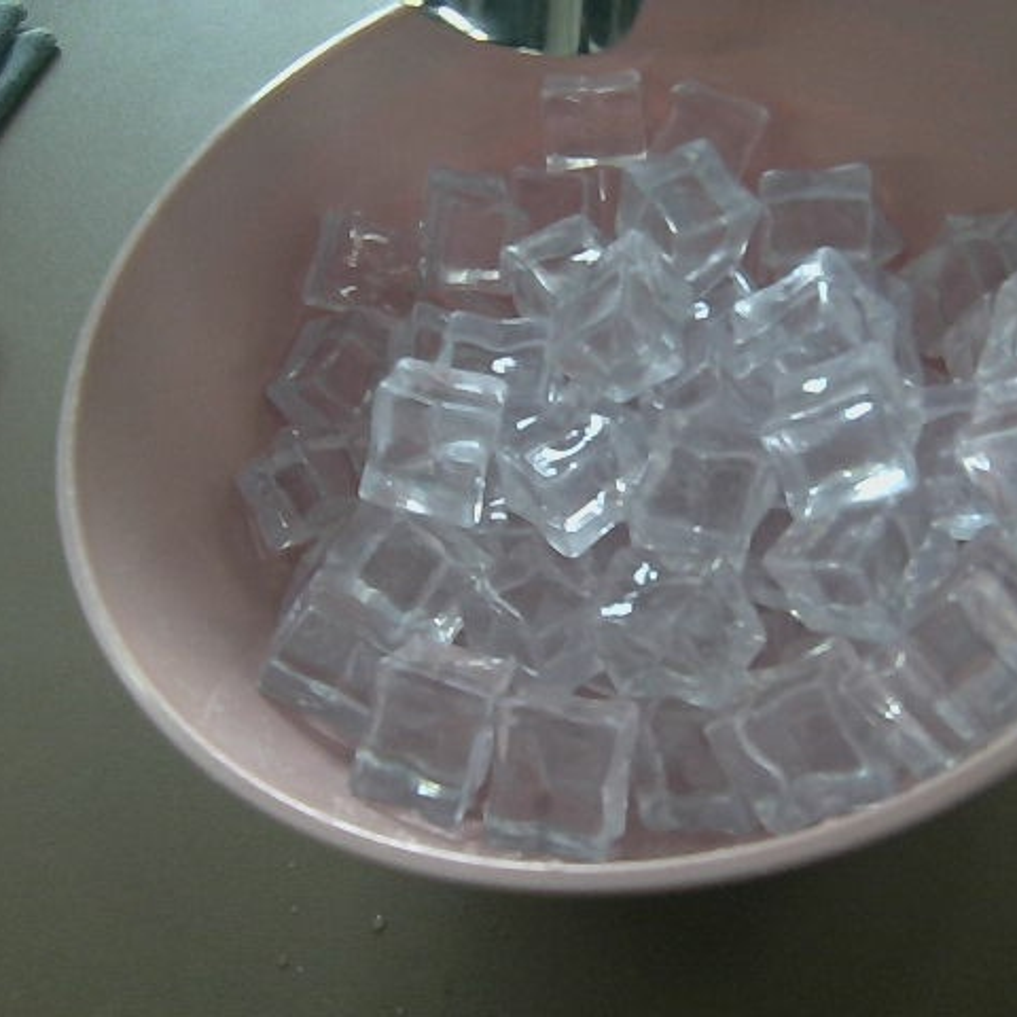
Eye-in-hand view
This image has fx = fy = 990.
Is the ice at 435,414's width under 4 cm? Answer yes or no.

Yes.

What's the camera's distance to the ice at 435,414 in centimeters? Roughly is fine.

20 cm.

